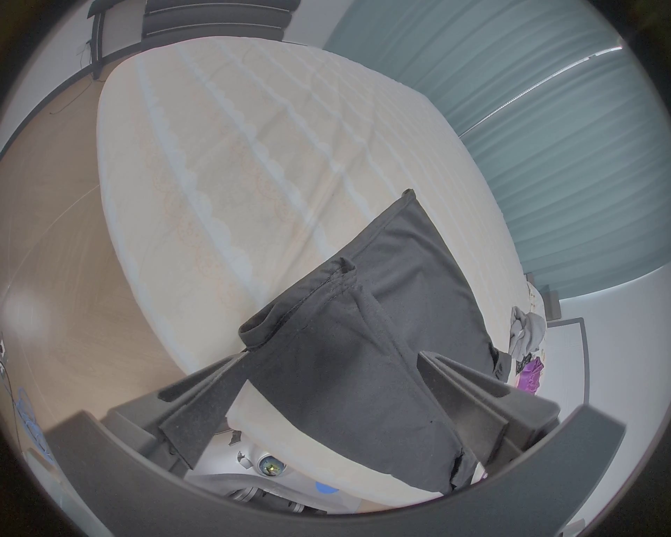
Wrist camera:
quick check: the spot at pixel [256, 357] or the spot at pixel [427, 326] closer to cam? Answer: the spot at pixel [256, 357]
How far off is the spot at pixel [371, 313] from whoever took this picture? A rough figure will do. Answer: 17 cm
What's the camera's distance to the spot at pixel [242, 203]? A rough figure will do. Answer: 14 cm
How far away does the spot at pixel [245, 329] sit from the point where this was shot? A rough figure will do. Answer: 12 cm
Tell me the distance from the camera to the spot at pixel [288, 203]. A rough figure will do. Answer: 16 cm
